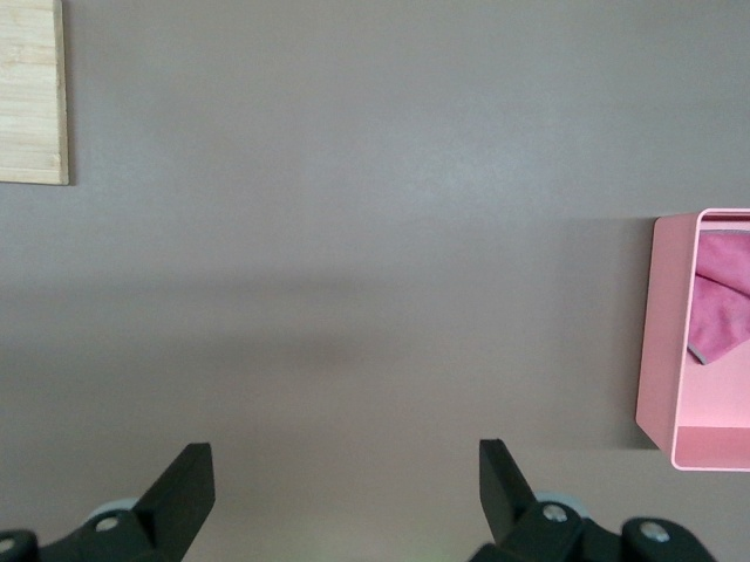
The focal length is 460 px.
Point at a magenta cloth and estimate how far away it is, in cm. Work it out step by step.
Pixel: (720, 313)
Endpoints: (718, 231), (718, 357)
Apparent size = 357 - 231 = 126 px
Physical size ~ 17.4 cm
Depth = focal length * physical size / apparent size = 460 * 17.4 / 126 = 63.5 cm
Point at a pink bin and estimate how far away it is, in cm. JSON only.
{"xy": [694, 404], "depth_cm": 64.0}
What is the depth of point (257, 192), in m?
0.620
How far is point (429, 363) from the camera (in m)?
0.647
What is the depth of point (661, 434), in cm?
57.7
